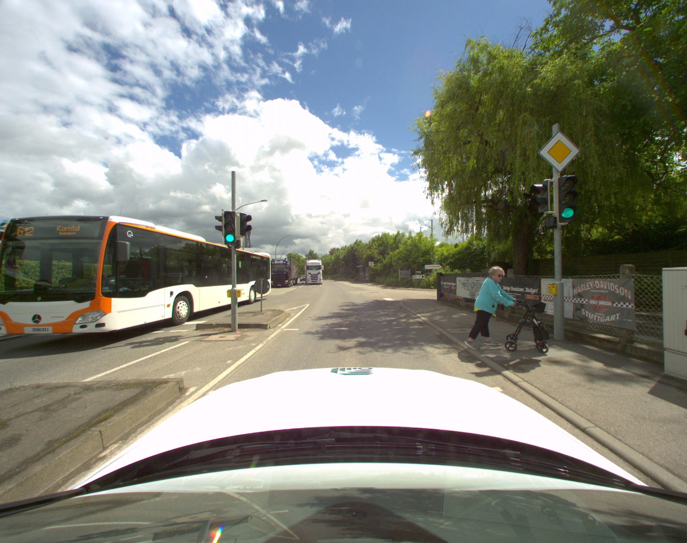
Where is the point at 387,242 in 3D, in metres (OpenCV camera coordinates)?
(6.69, -4.67, 44.18)

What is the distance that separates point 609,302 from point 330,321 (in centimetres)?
634

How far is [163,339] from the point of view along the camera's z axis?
622 centimetres

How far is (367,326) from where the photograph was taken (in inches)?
289

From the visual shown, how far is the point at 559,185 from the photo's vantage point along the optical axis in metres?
4.94

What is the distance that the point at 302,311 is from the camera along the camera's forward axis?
10676mm

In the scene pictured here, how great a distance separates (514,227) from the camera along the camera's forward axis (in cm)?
1503

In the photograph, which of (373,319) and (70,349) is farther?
(373,319)

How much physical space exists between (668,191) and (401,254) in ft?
70.9

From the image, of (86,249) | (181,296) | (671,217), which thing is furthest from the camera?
(671,217)

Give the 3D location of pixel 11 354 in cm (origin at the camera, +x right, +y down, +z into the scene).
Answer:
(-707, 174, 540)

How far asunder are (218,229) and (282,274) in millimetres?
27649

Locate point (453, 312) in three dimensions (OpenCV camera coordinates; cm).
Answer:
(369, 146, 900)

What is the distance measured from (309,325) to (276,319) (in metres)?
1.10

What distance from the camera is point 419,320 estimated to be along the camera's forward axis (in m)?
7.94

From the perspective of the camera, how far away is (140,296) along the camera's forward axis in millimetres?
6544

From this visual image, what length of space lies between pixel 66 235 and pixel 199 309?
405cm

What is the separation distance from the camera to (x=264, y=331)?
269 inches

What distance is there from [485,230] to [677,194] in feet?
28.0

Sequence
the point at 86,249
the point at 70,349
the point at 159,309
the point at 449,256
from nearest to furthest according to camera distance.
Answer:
the point at 70,349
the point at 86,249
the point at 159,309
the point at 449,256

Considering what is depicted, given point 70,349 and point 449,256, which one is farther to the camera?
point 449,256

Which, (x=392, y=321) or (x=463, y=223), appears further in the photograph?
(x=463, y=223)

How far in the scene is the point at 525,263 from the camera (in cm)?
1577
